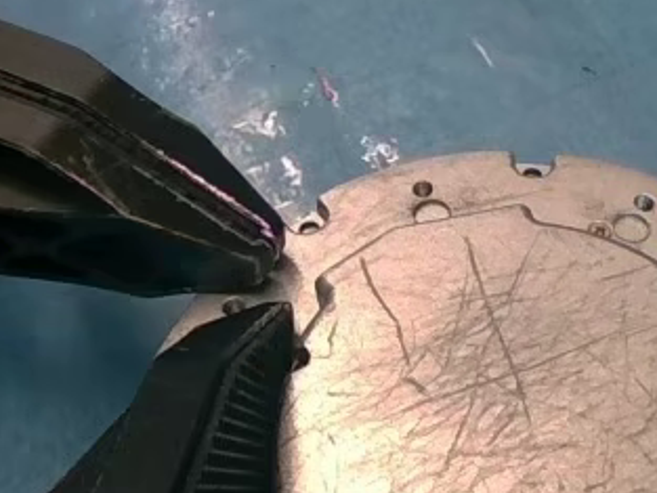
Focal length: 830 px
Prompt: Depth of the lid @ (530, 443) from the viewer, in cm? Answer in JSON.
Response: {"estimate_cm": 8.6}

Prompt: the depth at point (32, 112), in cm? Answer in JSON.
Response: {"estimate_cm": 11.0}

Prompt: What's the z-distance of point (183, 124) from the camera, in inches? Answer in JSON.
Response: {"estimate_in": 4.7}

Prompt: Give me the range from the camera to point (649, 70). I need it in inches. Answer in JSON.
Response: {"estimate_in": 7.5}

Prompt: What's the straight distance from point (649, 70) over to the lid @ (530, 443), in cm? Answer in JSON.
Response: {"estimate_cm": 13.4}

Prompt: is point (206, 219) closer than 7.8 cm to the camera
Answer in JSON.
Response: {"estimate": false}

